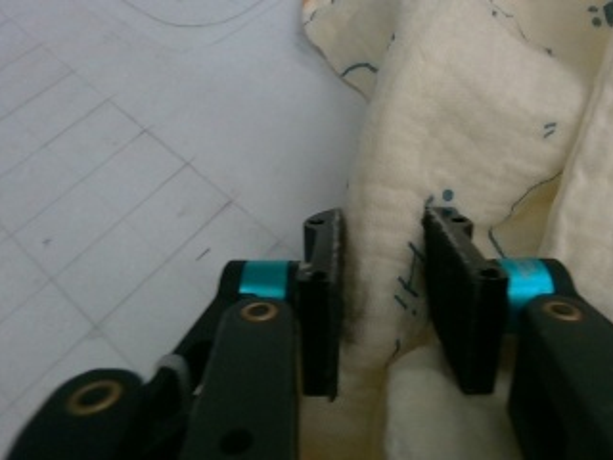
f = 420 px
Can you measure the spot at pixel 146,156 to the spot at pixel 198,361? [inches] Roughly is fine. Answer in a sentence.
Measured in 3D, the distance from the spot at pixel 146,156 to the spot at pixel 198,361 is 3 in.
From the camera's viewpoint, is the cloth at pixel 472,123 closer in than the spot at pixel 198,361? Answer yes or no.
No
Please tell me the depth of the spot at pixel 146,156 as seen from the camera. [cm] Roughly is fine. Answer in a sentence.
Looking through the camera, the spot at pixel 146,156 is about 13 cm away.
